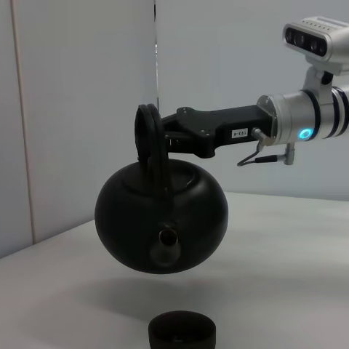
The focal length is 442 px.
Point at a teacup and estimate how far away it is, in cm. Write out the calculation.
Pixel: (182, 332)
Opposite edges: (148, 329), (215, 329)
Apparent size = 215 - 148 = 67 px
Real size: about 5.0 cm
Distance from the camera = focal length * real size / apparent size = 442 * 5.0 / 67 = 33.0 cm
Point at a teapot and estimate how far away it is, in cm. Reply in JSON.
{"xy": [160, 215], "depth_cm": 36.7}
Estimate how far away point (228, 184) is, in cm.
91.2
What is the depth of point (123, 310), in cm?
42.9
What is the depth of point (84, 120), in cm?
74.0
